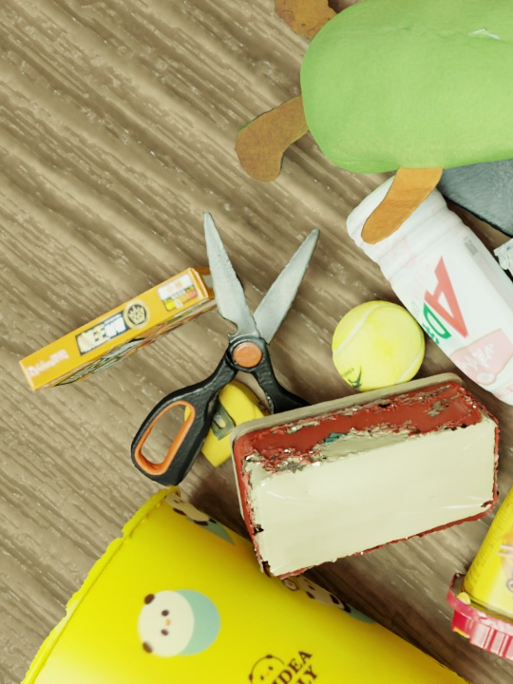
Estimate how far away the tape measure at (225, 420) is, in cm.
66.0
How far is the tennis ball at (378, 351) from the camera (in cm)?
61.1
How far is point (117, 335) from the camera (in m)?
0.628
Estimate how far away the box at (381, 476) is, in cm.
56.8
